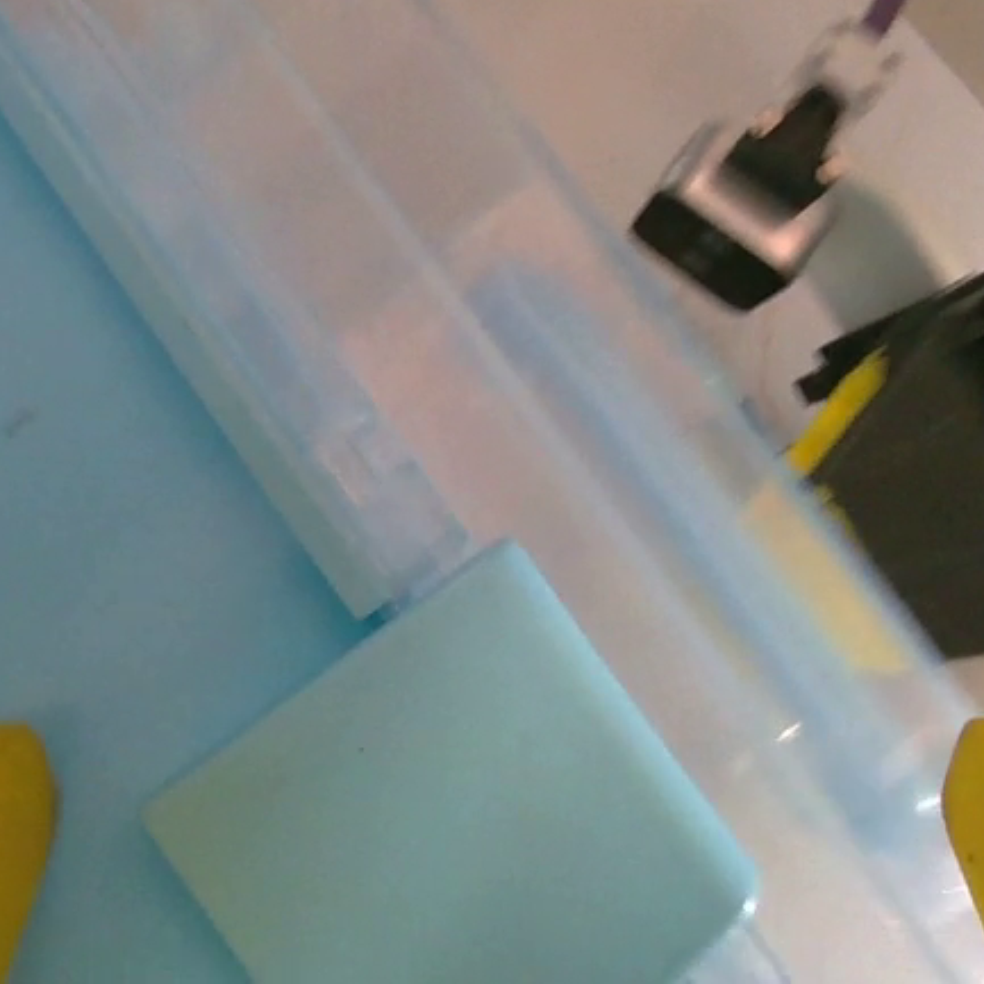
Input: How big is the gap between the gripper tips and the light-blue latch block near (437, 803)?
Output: 1.3 centimeters
